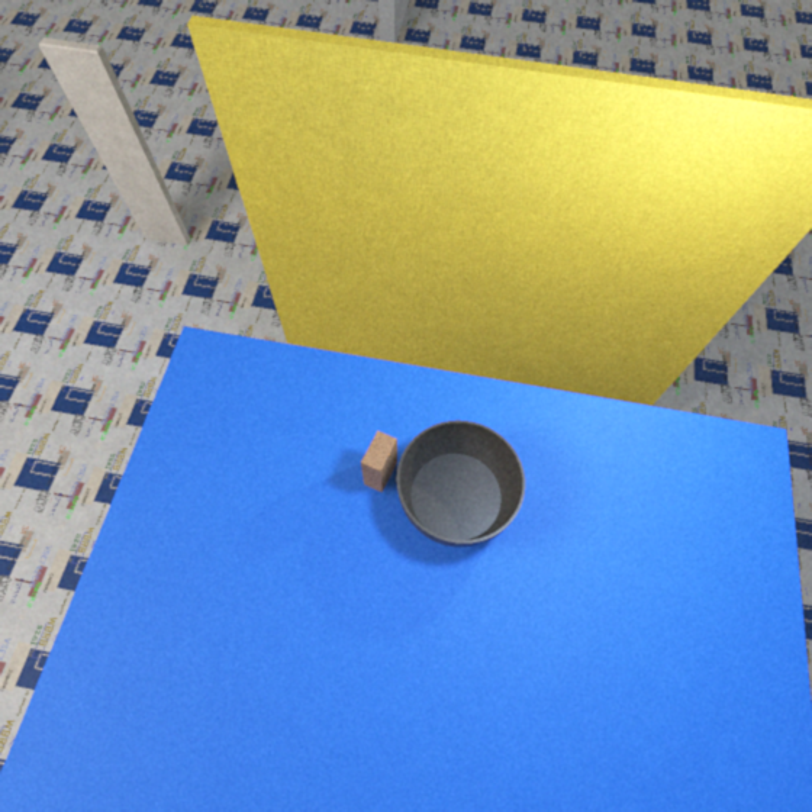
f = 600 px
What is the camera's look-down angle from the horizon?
65 deg
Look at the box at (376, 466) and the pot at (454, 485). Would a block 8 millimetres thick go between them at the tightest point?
yes
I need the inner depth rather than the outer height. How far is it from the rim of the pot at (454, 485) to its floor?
76 millimetres
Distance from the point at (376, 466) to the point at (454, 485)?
144 millimetres
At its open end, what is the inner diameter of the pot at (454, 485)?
164 millimetres
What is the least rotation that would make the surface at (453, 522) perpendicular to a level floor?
90 deg
